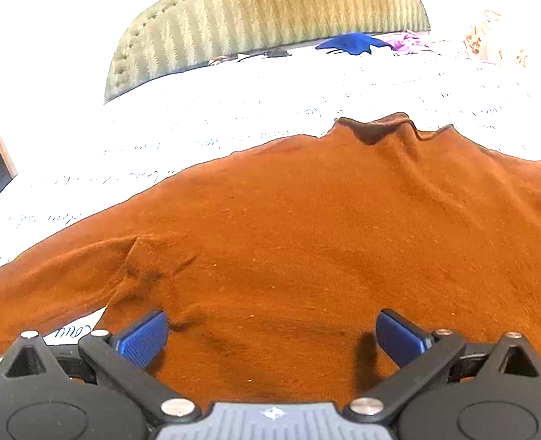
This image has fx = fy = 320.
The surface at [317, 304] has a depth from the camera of 179 millimetres.
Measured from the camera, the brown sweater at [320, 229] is 231 millimetres away.
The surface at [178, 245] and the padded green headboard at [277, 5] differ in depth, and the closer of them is the surface at [178, 245].
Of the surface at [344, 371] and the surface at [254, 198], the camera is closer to the surface at [344, 371].
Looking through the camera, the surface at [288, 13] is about 1258 millimetres away.
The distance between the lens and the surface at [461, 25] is 1680 millimetres.
